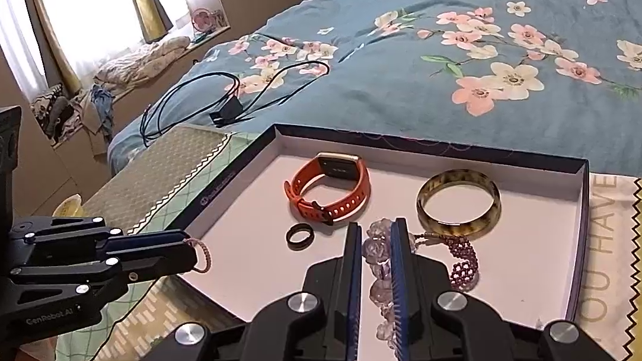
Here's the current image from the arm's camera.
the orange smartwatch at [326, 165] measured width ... 6.7 cm
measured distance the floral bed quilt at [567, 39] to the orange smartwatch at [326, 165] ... 61.2 cm
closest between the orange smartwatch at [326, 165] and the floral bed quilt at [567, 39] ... the orange smartwatch
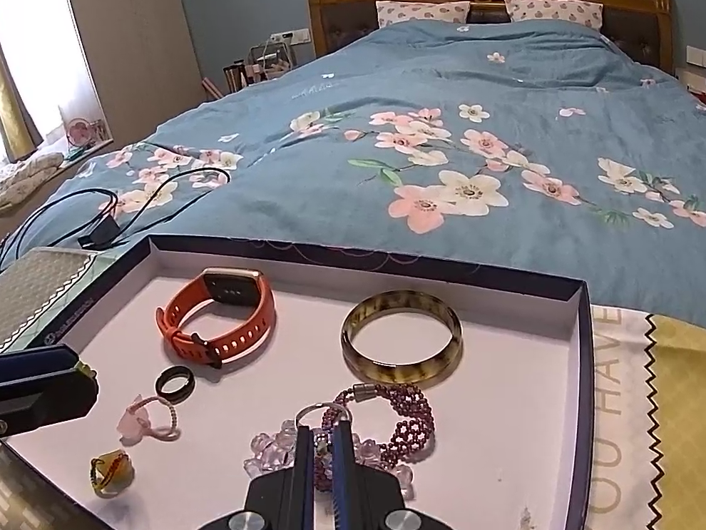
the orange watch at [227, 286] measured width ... 6.6 cm
